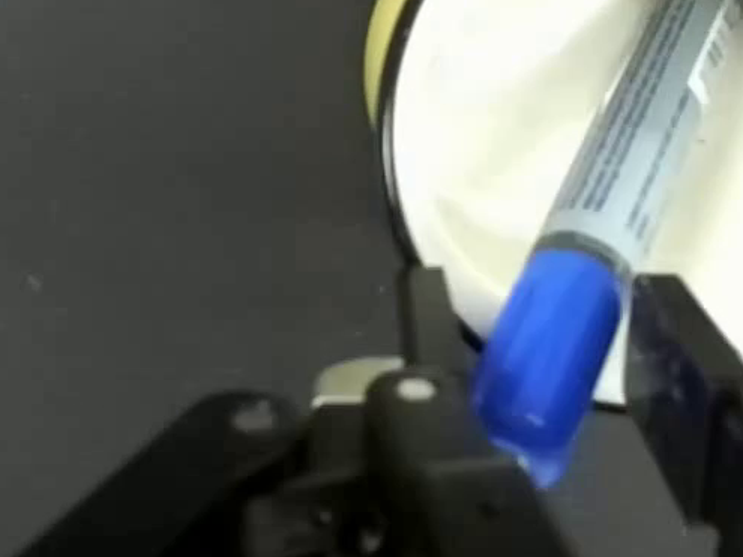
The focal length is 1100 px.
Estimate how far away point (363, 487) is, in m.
0.119
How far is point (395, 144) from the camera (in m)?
0.169
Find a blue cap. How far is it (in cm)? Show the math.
Position in the image: (547, 349)
Opposite edges: (489, 338), (595, 382)
Apparent span = sqrt((595 - 489)^2 + (382 - 338)^2) = 115 px
Real span ≈ 1.7 cm
Depth = focal length * real span / apparent span = 1100 * 1.7 / 115 = 16.3 cm
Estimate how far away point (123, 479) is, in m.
0.109
